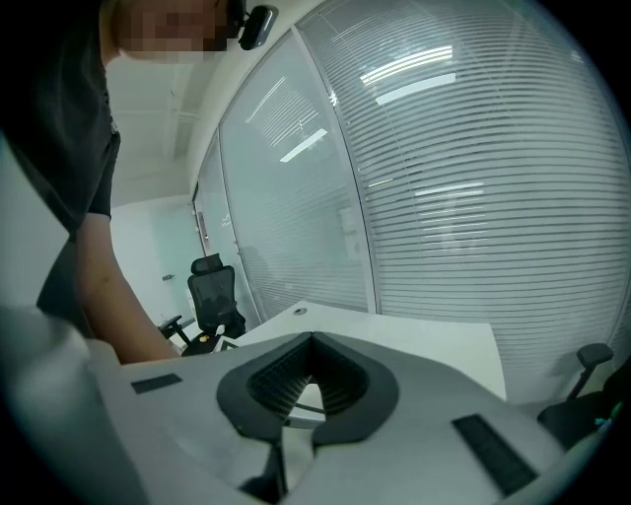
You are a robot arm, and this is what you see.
Input: If I'm looking through this camera, how far away is the surface at (450, 299)? Answer in millimetres.
Output: 358
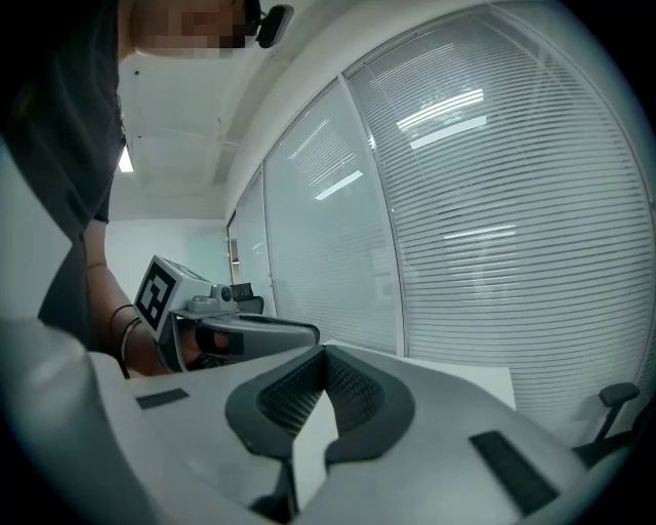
Input: If I'm looking through this camera, how far away is the surface at (425, 268)? Answer in millimetres.
Output: 492
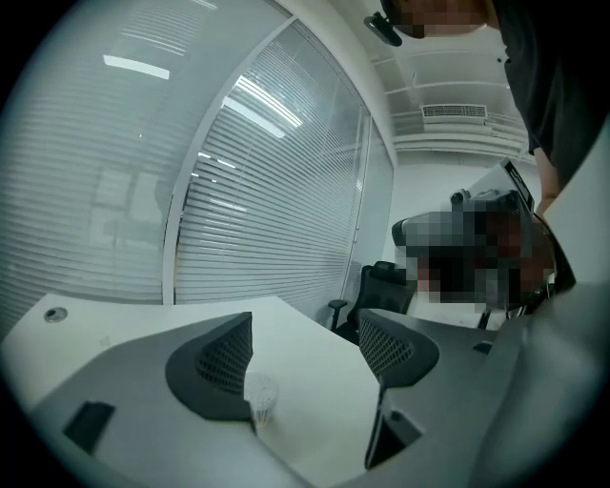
Input: If I'm looking through this camera, how far away is the surface at (277, 249)? Answer in millimetres.
Output: 610
